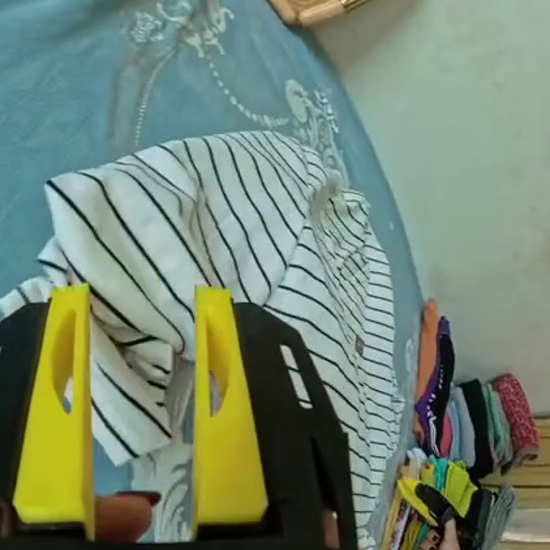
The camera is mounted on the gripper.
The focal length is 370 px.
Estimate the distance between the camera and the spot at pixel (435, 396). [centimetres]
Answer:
about 149.8 cm
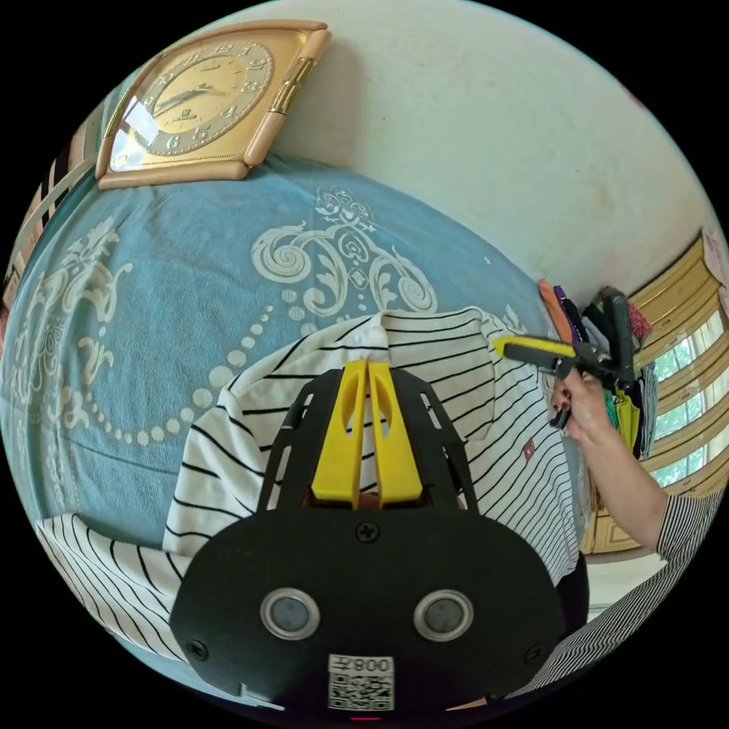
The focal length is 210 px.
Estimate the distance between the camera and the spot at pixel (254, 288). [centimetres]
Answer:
about 25.4 cm
